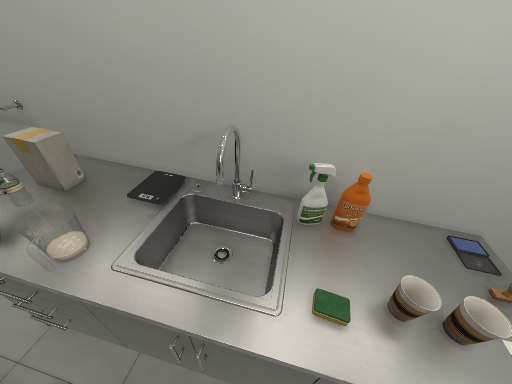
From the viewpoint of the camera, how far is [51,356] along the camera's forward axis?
1140mm

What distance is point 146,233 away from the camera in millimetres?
734

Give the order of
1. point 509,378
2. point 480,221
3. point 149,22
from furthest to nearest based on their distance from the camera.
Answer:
1. point 480,221
2. point 149,22
3. point 509,378

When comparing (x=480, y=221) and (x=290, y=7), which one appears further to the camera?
(x=480, y=221)

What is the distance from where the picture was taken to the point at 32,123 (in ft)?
3.492

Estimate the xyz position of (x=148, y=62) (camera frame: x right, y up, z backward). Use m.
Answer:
(-0.396, 0.477, -0.746)

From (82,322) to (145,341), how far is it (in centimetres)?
34.0

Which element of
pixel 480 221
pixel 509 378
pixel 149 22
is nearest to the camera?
pixel 509 378

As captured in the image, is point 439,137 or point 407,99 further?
point 439,137

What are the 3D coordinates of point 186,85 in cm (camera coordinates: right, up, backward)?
(-26.2, 40.2, -76.3)

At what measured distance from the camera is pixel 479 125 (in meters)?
0.629

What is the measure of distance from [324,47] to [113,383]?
179.7 cm

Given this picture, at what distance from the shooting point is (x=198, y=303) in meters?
0.563

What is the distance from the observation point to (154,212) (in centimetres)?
82.1

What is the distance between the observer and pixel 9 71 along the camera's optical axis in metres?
0.907

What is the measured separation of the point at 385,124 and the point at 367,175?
185 mm

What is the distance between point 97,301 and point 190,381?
3.023ft

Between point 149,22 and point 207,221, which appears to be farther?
point 207,221

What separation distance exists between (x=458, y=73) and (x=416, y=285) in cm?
60.5

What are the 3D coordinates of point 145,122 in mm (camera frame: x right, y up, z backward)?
(-492, 309, -901)

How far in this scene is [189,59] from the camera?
0.708 m

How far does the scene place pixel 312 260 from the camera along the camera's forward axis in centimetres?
69.8

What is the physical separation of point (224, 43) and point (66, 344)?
178.5 cm
